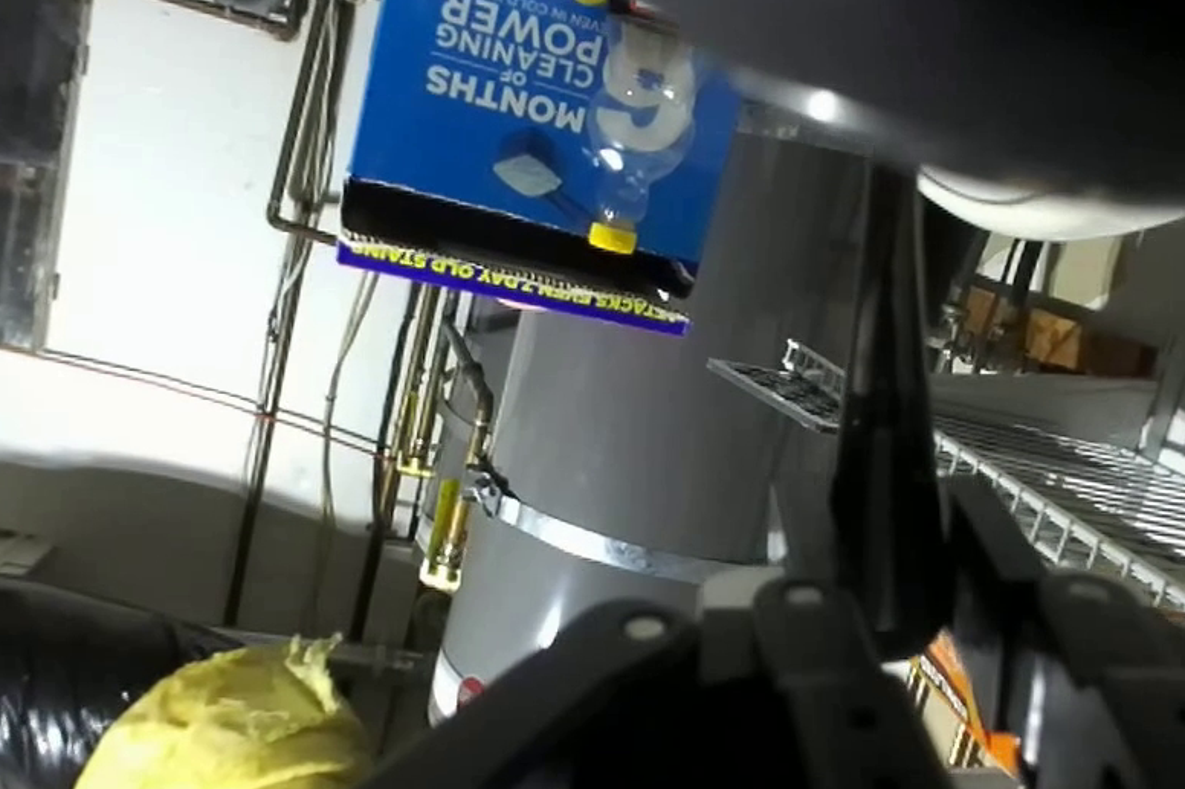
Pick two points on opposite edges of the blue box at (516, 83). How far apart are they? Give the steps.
Real size ~ 29.0 cm
Edges: (372, 52), (733, 131)
Apparent size = sqrt((733 - 372)**2 + (131 - 52)**2) = 370 px
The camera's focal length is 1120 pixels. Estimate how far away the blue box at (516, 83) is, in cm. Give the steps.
Depth = focal length * real size / apparent size = 1120 * 29.0 / 370 = 87.8 cm
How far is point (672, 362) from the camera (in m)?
1.36
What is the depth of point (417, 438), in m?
2.39
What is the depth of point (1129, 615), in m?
0.12
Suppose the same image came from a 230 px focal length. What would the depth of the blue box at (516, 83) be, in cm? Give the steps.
Depth = focal length * real size / apparent size = 230 * 29.0 / 370 = 18.0 cm
